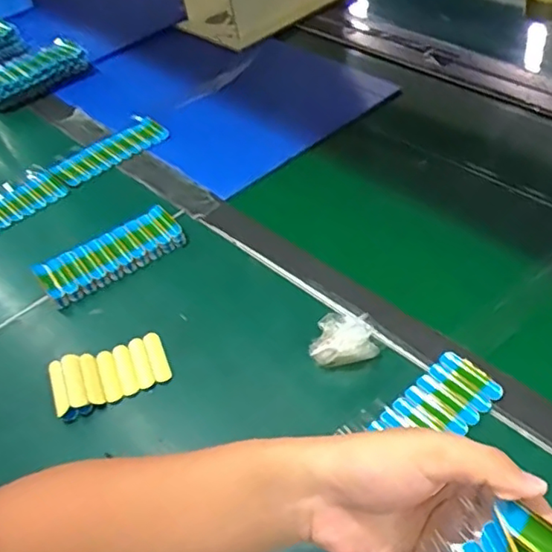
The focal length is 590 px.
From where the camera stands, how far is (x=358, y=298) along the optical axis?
585mm

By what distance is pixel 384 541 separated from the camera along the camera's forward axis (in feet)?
0.989

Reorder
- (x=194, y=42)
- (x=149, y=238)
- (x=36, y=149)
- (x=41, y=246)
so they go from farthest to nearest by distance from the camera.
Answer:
(x=194, y=42)
(x=36, y=149)
(x=41, y=246)
(x=149, y=238)

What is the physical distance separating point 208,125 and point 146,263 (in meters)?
0.267

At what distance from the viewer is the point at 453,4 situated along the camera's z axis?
1.425 metres

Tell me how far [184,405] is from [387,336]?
203 millimetres

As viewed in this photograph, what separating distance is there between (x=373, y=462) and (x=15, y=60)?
0.967 meters

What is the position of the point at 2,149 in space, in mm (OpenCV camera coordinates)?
(-378, -171, 900)

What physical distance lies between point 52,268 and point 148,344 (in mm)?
157

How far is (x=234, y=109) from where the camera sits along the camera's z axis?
0.850m

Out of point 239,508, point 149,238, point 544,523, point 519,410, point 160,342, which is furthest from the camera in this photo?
point 149,238

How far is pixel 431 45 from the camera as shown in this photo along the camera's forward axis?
3.138ft

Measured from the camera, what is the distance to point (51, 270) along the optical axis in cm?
66.6

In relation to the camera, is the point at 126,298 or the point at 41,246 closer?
the point at 126,298

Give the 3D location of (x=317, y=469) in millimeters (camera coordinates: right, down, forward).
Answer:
(22, 102, 297)

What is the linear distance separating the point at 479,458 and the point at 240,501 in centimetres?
13.1

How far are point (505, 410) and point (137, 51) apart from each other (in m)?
0.868

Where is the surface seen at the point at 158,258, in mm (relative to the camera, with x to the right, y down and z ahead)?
(-126, -16, 671)

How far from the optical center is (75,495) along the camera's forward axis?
0.345 metres

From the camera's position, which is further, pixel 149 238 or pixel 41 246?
pixel 41 246

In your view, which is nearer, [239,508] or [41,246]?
[239,508]

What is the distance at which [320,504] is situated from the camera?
0.980ft

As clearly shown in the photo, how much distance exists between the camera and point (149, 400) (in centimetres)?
55.1
